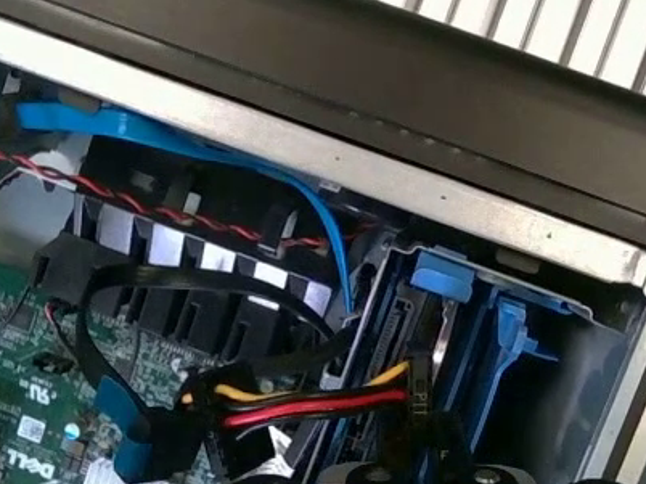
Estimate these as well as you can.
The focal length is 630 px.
[request] How far is the disk located at (431,346) to the spot at pixel (89,119)?
[reply] 0.114 m
[request] The disk located at (431,346) is how far from the camera?
[reply] 0.178 m
[request] Need depth of the spot at pixel (225,15) from the camera.
[reply] 0.163 m
[request] How far does the camera sit from the spot at pixel (89,119)?
[reply] 0.180 m
[request] When you look at this picture and think about how far things are from the camera, which would you say is nearer, the spot at pixel (339,275) or the spot at pixel (367,132)?
[reply] The spot at pixel (367,132)
[request] What is the distance between the camera and the spot at pixel (309,230)?
[reply] 0.230 m
[request] Work out how far the spot at pixel (7,12) is from the camera's viewpoint.
[reply] 0.172 m
